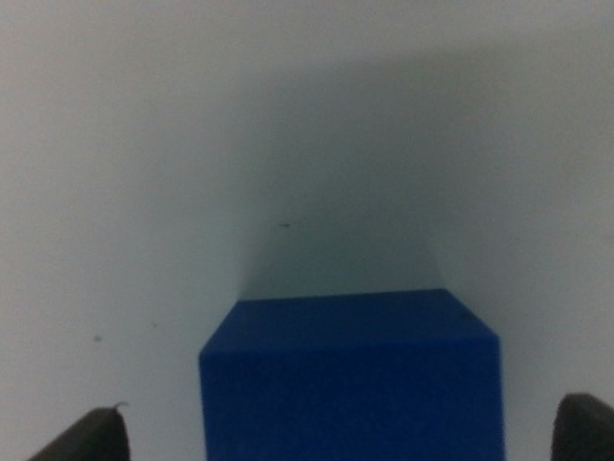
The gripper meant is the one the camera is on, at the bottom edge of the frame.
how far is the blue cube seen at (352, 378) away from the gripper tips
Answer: 1.4 centimetres
